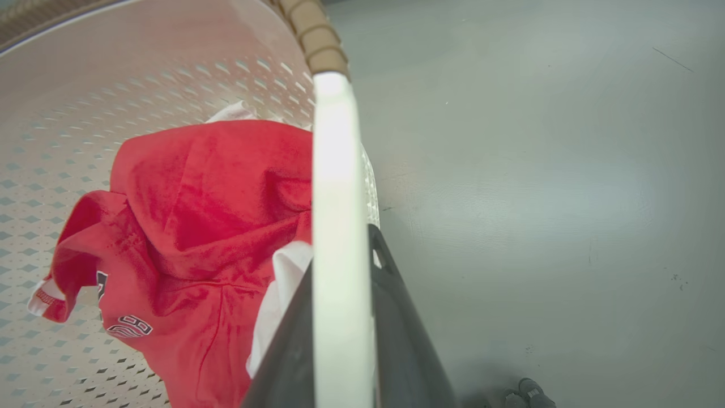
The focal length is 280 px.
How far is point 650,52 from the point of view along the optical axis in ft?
0.969

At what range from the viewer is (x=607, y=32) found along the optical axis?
309mm

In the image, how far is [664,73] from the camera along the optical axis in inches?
11.42

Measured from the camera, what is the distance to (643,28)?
0.299 metres

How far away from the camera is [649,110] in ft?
0.912

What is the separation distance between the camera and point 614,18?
308mm

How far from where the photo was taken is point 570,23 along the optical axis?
1.047ft

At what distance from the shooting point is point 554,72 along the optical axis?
1.008 feet
